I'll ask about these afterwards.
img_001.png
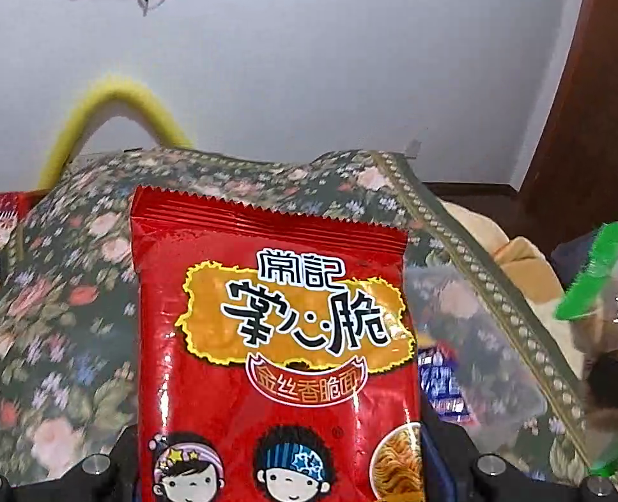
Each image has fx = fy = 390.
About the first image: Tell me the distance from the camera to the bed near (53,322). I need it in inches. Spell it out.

eleven inches

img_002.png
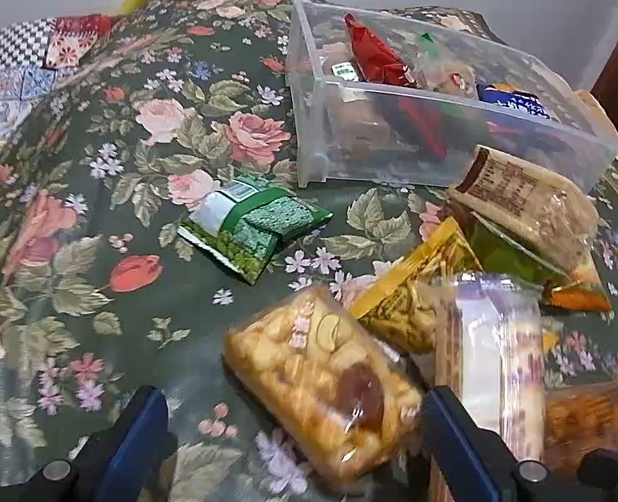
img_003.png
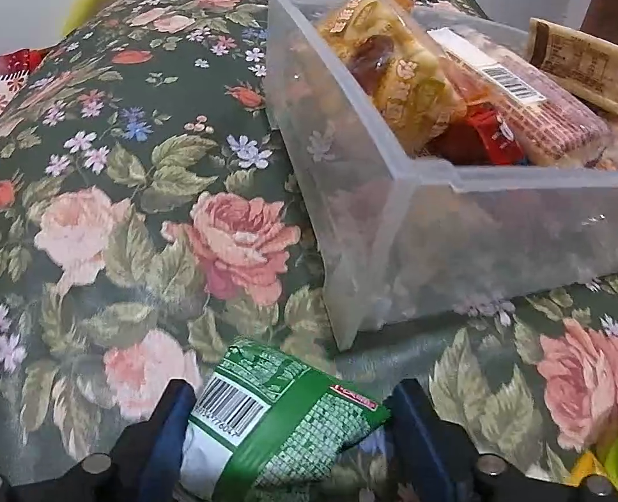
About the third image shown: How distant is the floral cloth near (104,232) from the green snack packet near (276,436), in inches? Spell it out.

four inches

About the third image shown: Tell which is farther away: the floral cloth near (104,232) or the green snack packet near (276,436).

the floral cloth

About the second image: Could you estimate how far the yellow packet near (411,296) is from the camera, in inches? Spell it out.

seven inches

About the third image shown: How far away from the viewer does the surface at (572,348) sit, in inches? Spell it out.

five inches

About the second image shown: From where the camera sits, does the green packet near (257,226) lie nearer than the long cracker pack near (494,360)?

no

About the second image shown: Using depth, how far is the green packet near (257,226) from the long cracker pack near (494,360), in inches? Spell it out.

five inches

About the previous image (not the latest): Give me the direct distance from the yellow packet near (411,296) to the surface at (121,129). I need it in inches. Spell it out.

eight inches

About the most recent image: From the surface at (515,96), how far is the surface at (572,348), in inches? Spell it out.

four inches

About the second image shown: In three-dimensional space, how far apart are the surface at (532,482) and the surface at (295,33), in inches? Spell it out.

twelve inches

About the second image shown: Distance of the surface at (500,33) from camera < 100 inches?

yes

